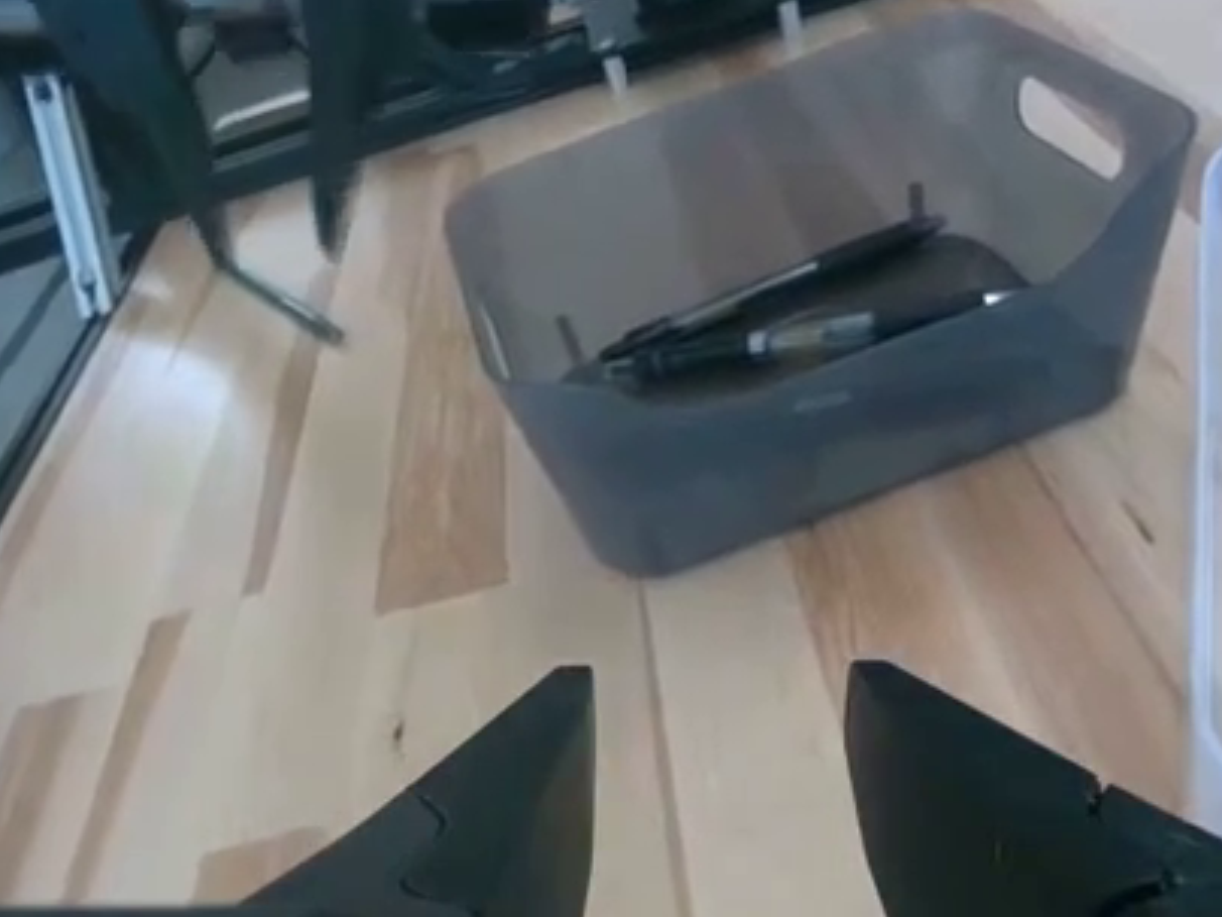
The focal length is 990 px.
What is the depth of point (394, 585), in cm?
33.0
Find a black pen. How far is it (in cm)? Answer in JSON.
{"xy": [911, 231], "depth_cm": 38.5}
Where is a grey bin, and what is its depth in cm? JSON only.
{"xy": [663, 210], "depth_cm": 38.7}
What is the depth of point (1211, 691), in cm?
22.8
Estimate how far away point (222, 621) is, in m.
0.341
